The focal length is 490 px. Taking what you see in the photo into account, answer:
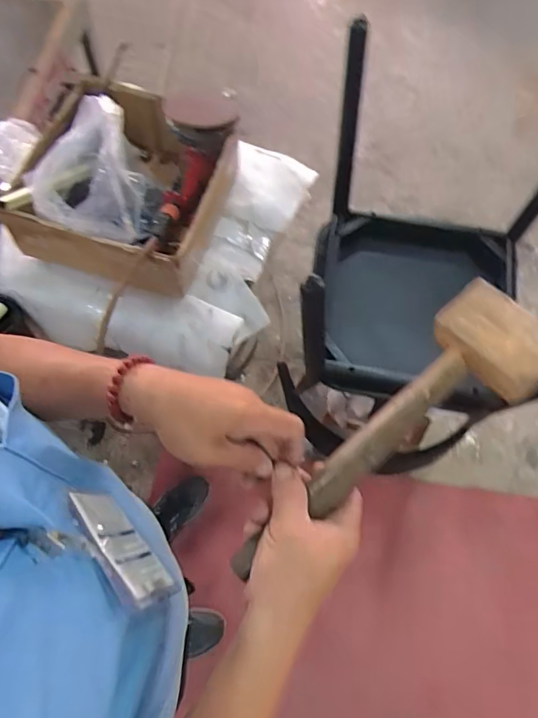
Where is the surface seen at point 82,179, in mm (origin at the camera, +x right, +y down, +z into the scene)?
(-312, -299, 816)

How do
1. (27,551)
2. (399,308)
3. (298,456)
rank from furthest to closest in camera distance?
(399,308)
(298,456)
(27,551)

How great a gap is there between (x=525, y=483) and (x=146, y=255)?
4.184ft

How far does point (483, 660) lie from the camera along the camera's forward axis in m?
1.31

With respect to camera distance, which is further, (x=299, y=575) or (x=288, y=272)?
(x=288, y=272)

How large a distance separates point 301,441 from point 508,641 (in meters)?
1.31

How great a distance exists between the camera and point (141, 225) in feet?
2.57

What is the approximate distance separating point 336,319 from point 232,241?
282mm

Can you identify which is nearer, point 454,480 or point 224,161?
point 224,161

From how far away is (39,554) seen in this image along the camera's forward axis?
27.7 cm

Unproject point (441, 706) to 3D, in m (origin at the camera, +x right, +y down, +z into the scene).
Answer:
(0.458, 0.920, 1.290)

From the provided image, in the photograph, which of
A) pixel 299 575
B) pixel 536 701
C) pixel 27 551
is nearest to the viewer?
pixel 27 551

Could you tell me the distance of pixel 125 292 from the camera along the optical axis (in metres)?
0.82

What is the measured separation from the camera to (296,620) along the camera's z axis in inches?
13.31

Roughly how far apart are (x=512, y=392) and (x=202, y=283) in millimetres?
564

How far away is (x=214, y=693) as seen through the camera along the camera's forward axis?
33.0 cm

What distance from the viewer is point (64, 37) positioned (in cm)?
123.4

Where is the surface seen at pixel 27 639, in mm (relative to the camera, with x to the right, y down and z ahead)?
(-121, 140, 243)

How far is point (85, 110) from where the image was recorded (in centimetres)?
69.8

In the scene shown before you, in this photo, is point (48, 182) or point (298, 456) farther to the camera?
point (48, 182)

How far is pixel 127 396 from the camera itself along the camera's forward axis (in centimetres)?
37.1

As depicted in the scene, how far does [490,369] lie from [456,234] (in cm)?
73.8

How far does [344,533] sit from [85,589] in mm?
180
